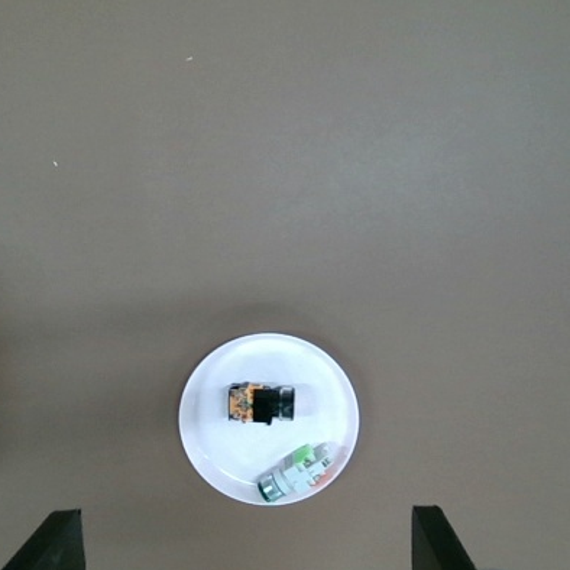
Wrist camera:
Input: Work out how far the switch at (264, 402) is from the camera's viewpoint. Answer in cm.
Output: About 55.9 centimetres.
Input: Are the gripper and the switch at (264, 402) aligned to within 4 centimetres? (Y/N)
Output: N.
